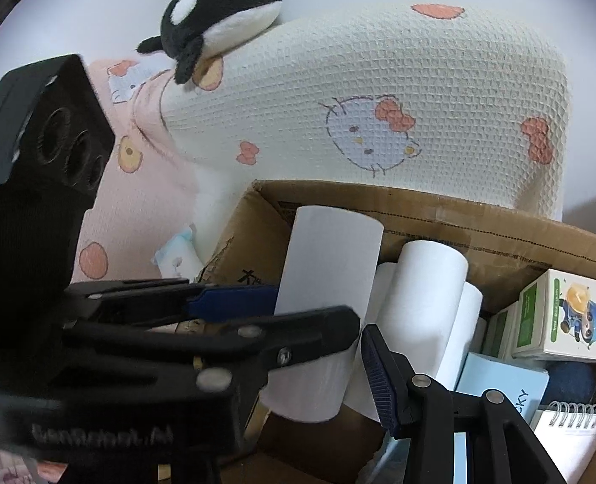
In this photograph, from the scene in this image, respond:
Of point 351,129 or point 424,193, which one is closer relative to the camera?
point 424,193

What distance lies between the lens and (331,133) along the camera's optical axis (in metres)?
0.295

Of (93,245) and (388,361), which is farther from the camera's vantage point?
(93,245)

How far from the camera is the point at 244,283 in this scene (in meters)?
0.177

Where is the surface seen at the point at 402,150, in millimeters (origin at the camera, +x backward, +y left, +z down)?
(-280, -123, -111)

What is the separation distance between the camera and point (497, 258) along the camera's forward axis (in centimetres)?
12.5

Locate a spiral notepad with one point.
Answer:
[568, 433]

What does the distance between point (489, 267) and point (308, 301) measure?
12.3cm

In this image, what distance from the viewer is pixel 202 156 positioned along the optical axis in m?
0.421

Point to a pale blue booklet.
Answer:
[504, 387]

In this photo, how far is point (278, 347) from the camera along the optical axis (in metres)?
0.075

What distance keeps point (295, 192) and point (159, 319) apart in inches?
4.34

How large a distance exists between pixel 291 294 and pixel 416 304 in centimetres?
6.8

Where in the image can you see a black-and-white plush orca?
(219, 9)

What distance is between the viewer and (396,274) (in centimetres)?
14.3

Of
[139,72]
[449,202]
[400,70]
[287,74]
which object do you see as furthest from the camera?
[139,72]

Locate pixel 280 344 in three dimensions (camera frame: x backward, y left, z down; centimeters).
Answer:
(-7.6, 0.6, 3.1)

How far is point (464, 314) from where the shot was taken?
134 millimetres

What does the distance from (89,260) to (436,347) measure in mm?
530

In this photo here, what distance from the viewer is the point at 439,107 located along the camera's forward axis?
0.207 meters
